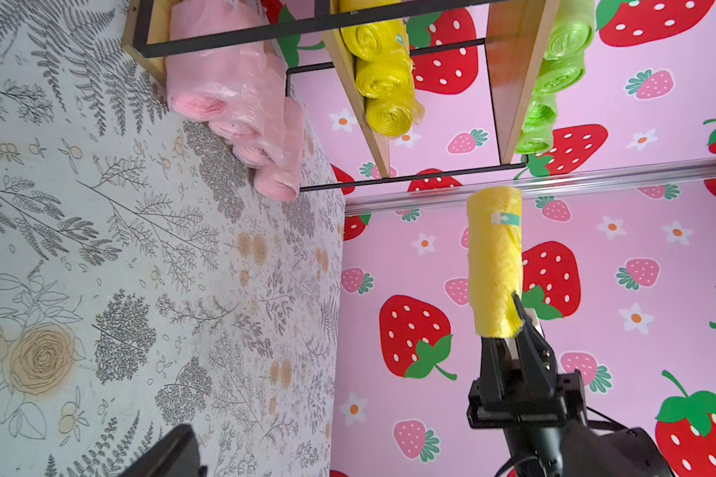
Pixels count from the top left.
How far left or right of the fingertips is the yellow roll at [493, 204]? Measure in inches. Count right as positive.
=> +3.9
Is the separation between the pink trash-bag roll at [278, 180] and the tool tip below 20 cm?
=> no
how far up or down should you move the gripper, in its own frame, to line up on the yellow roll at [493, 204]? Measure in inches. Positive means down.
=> +2.2
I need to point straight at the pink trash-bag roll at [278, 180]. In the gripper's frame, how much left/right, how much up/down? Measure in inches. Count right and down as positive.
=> -5.4, +3.3
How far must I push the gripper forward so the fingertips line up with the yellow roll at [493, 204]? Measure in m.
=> 0.258
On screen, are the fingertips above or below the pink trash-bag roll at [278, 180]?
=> below
